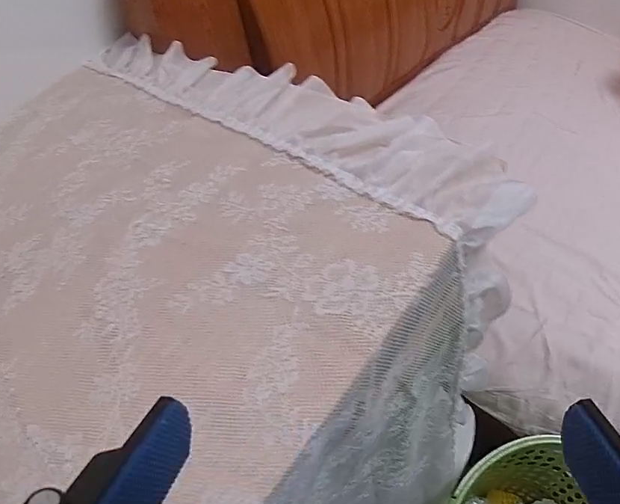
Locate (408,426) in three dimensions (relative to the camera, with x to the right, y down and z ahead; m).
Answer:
(0.085, 0.155, 0.381)

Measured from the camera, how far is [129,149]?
0.433m

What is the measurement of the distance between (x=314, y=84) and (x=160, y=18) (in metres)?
0.271

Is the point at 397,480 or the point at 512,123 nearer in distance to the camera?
the point at 397,480

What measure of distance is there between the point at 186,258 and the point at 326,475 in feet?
0.610

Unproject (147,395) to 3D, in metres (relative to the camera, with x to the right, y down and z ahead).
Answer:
(-0.103, 0.086, 0.263)

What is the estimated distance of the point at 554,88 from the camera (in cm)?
106.0

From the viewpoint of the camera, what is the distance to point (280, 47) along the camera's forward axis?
674mm

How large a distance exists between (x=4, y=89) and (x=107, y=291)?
420mm

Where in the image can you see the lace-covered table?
(100, 274)

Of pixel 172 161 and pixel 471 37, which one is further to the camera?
pixel 471 37

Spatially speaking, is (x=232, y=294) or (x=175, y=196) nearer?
(x=232, y=294)

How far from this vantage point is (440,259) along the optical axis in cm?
31.1

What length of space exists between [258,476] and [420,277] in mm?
165

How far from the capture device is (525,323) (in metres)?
0.626

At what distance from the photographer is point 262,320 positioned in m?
0.291

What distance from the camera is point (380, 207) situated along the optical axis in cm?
34.6

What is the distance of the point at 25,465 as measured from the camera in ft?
0.768
